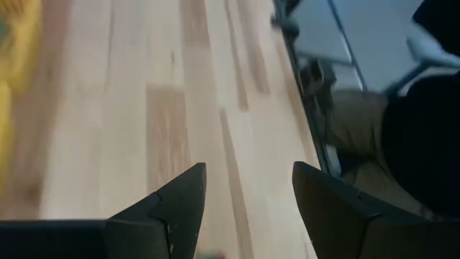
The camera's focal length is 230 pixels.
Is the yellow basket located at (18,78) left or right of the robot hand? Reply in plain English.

The lateral correction needed for the yellow basket located at (18,78) is to the left.

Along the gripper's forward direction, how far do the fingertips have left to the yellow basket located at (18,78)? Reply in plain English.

The approach depth from the fingertips to the yellow basket located at (18,78) is about 9.8 cm.

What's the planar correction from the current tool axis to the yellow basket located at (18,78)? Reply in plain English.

To center the yellow basket located at (18,78) on the tool axis, the gripper moves 18.8 cm left and 3.1 cm up.

